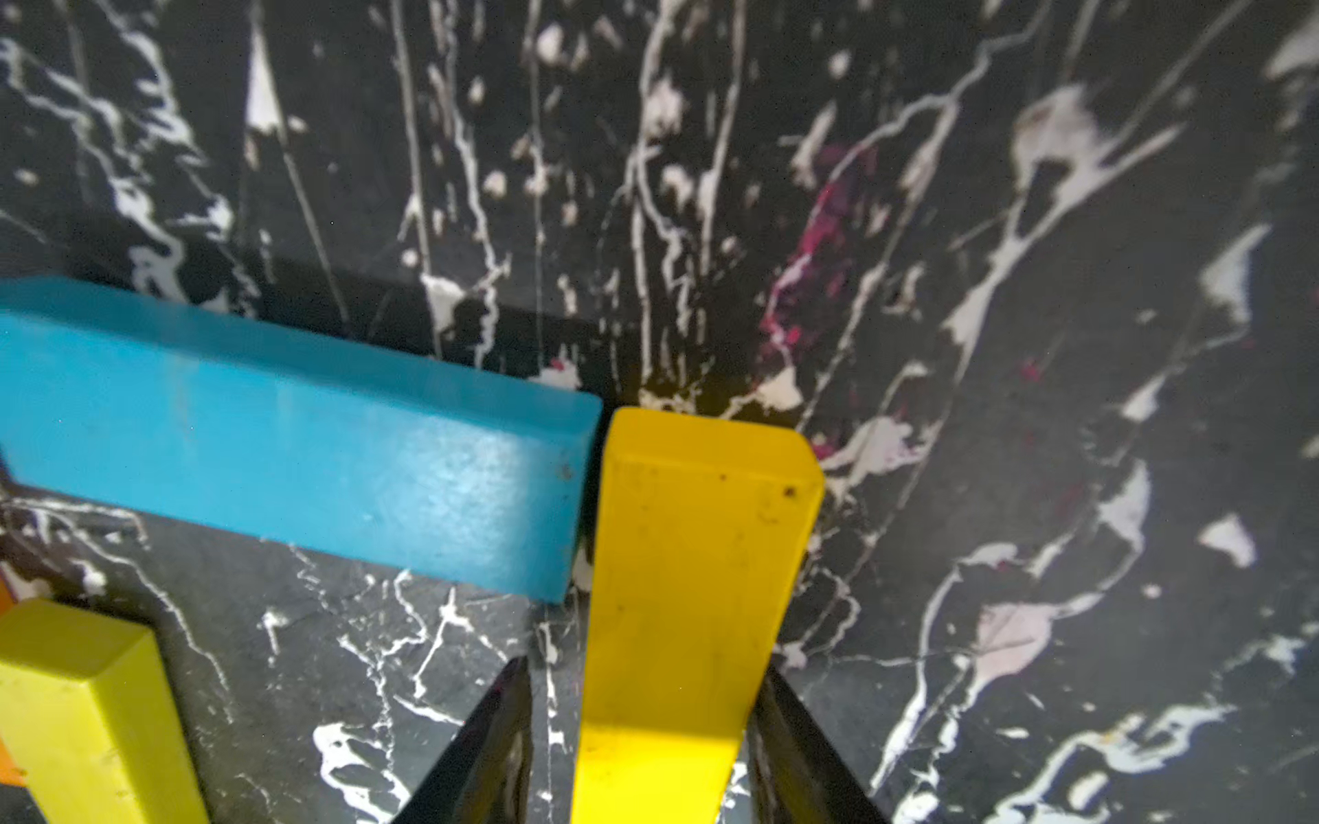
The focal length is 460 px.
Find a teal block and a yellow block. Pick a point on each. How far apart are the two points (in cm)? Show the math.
Teal block: at (285, 441), depth ~ 6.5 cm
Yellow block: at (693, 571), depth ~ 6.7 cm
Gap across the image ~ 6.0 cm
Depth gap = 6.7 - 6.5 = 0.2 cm
Straight-line distance = sqrt(gap across the image**2 + depth gap**2) = sqrt(6.0**2 + 0.2**2) = 6.0 cm
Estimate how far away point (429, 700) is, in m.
0.109
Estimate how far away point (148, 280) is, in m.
0.073
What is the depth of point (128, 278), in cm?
7.3
